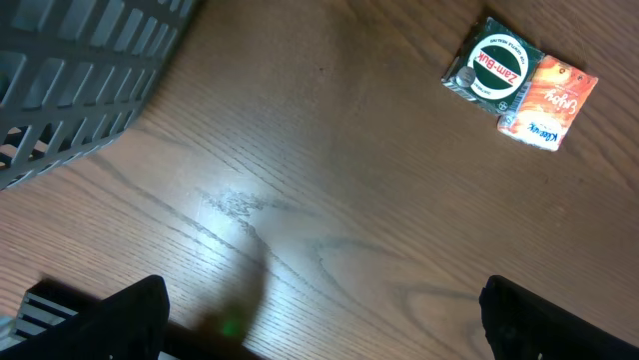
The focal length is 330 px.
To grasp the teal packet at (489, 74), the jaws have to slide right.
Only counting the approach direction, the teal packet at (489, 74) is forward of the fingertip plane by 231 mm.
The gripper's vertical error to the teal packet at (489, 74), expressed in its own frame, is 31 mm up.
